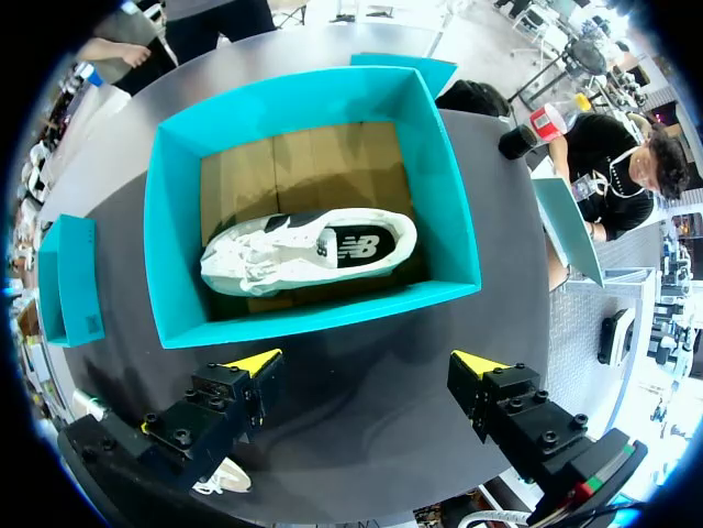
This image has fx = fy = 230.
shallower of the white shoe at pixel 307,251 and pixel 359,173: the white shoe at pixel 307,251
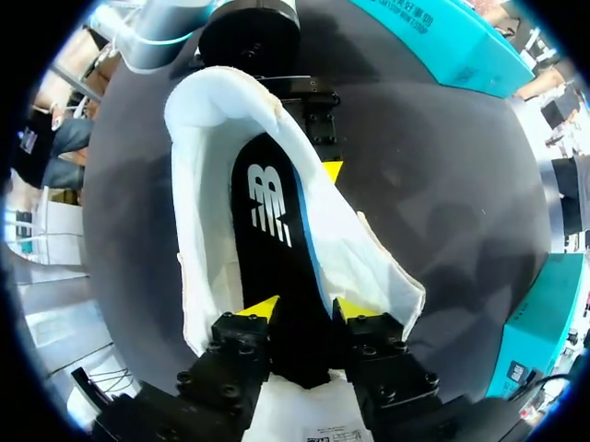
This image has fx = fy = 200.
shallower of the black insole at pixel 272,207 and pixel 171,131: pixel 171,131
